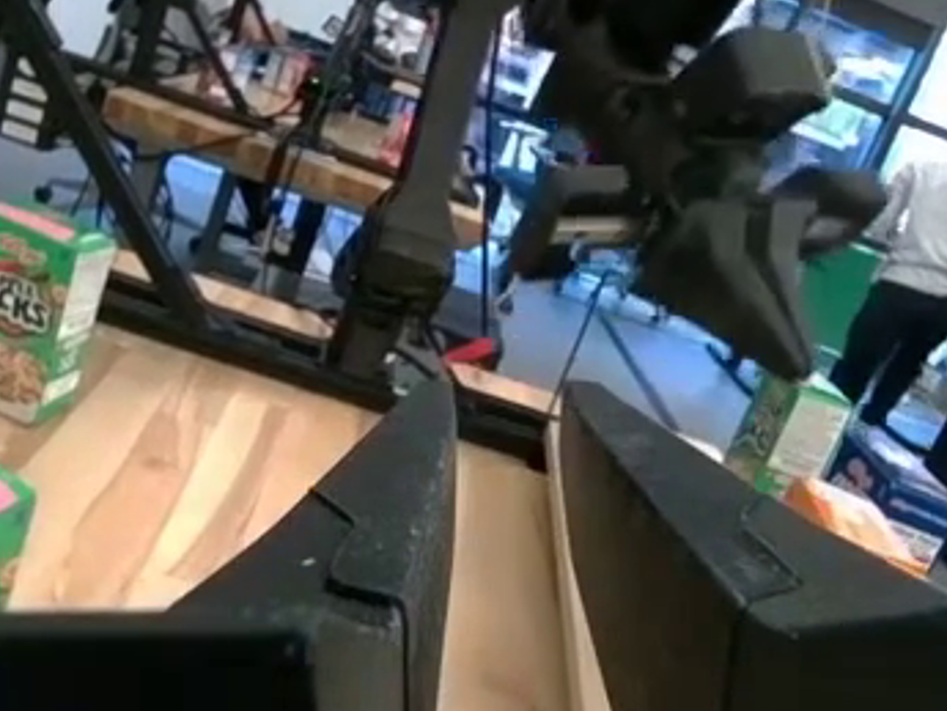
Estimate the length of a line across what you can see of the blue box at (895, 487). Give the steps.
Actual size: about 8.0 cm
Endpoints: (843, 441), (946, 532)
Apparent size = sqrt((946 - 843)^2 + (532 - 441)^2) = 137 px
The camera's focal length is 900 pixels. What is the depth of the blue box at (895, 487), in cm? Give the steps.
Distance = focal length * actual size / apparent size = 900 * 8.0 / 137 = 52.6 cm
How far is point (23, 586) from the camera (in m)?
0.419
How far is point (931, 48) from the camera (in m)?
4.443
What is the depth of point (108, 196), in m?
0.708
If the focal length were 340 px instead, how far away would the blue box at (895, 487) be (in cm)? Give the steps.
Distance = focal length * actual size / apparent size = 340 * 8.0 / 137 = 19.9 cm
